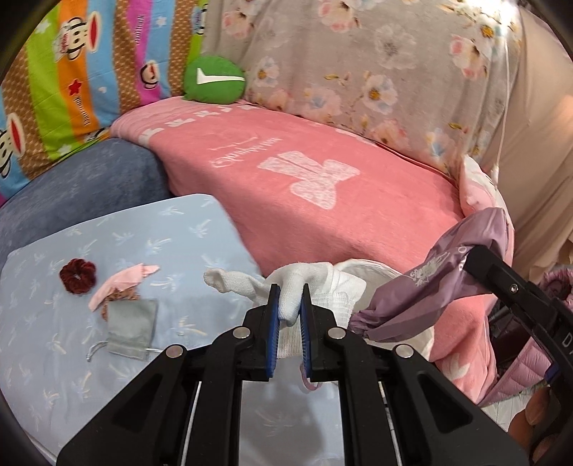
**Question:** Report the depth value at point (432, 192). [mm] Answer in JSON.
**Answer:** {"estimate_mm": 661}

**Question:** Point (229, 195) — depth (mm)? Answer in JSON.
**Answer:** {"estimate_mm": 505}

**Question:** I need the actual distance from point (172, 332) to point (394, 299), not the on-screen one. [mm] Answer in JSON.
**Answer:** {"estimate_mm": 277}

